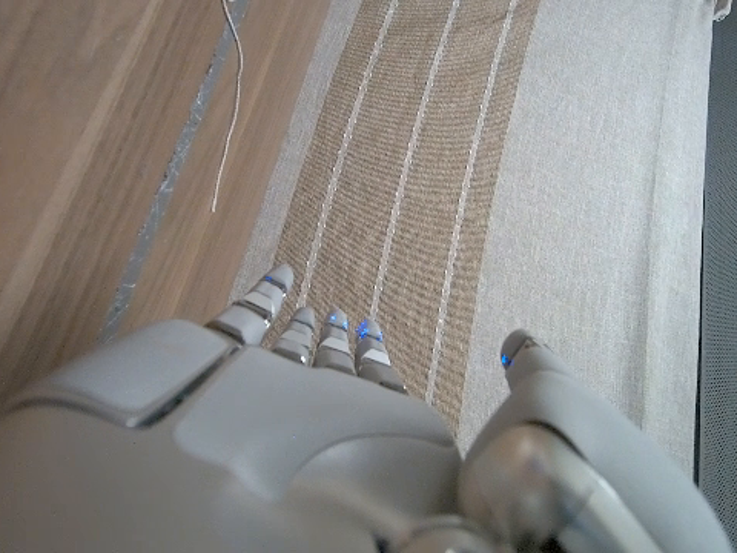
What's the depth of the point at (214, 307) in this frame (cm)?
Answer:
41.4 cm
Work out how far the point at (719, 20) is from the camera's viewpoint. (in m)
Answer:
0.844 m
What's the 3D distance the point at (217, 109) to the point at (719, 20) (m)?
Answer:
1.203 m
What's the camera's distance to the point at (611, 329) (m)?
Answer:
0.575 m
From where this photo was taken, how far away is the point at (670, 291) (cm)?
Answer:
61.7 cm
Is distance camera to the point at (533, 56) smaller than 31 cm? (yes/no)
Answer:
no
